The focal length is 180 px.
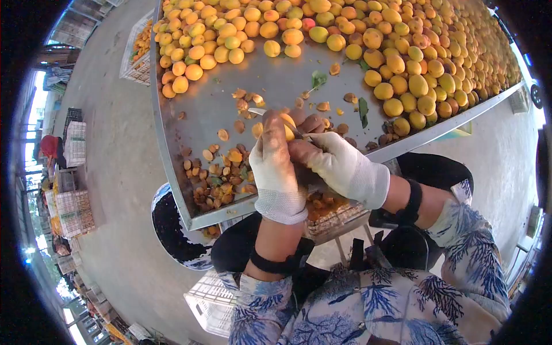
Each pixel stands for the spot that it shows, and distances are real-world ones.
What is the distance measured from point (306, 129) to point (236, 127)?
18.1 centimetres

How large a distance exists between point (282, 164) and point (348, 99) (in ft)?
0.767

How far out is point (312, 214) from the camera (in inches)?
26.26

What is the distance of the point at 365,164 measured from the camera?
0.620ft

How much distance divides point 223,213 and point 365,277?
0.989 feet

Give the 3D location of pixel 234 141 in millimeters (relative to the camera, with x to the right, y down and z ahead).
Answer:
(-101, -60, 364)

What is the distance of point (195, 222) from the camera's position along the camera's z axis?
0.336m

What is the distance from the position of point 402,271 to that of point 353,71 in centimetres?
43.2

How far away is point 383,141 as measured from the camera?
314mm

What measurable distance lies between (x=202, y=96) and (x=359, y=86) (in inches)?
14.64

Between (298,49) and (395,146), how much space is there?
283mm

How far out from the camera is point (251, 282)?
8.97 inches

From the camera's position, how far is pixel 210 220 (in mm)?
329

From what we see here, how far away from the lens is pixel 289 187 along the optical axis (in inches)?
7.95

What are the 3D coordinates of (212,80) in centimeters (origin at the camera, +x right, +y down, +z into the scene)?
(-17.4, -22.6, 37.8)

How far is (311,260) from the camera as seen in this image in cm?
83.4

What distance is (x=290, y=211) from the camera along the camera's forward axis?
0.205 m

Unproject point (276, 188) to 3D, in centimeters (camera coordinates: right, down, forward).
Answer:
(-0.6, 2.1, 20.0)
